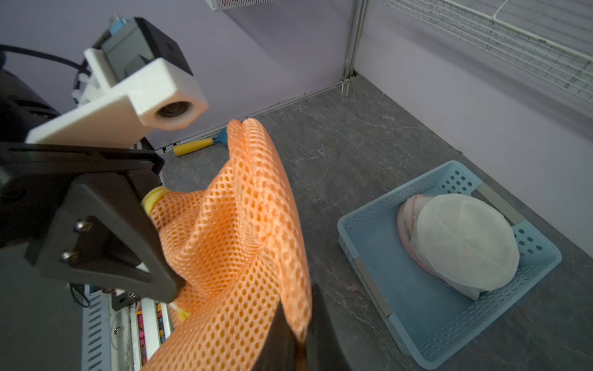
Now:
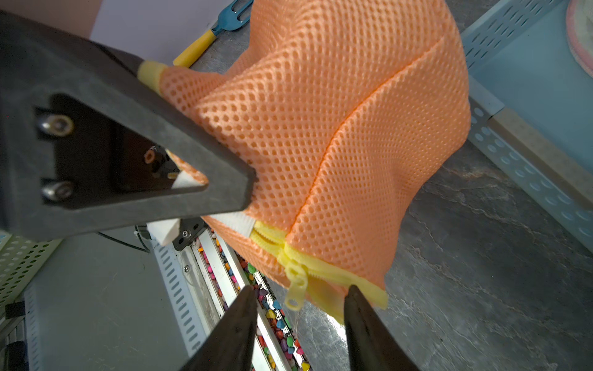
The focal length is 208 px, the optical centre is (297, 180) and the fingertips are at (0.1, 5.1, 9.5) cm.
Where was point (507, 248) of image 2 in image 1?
[363, 340]
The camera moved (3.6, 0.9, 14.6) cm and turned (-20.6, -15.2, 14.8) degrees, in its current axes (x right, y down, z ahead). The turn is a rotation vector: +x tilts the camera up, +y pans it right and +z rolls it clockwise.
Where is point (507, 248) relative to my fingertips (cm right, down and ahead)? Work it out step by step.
Same point in image 1: (363, 340)
Lens distortion: small
Corrected for the turn = (363, 340) rotated by (20.6, 15.2, -14.8) degrees = (442, 231)
Disparity in x = 442 - 507 = -65 px
Pixels from centre = 442 - 297 = 145 px
Depth = (focal length * move right - pixels from centre * move ahead) / disparity = (208 * 3.6 - 145 * 14.6) / (-65) = (748.8 - 2117) / (-65) = -1368.2 / (-65) = 21.0 cm
Right of the camera ~ 21.2 cm
Down from the camera ~ 6.4 cm
Offset = (right, down, depth) - fingertips = (21.2, 6.4, 21.0) - (0.1, 5.1, 9.5) = (21.1, 1.3, 11.5) cm
Between the fingers? no
